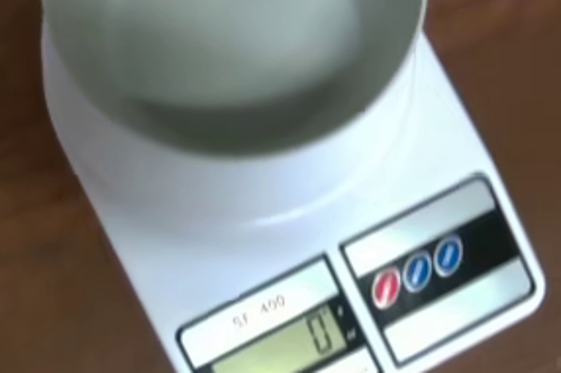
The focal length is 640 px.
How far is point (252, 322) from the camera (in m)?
0.252
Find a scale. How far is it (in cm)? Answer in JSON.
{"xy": [259, 267], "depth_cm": 25.2}
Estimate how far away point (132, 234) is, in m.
0.249
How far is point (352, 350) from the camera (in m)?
0.257
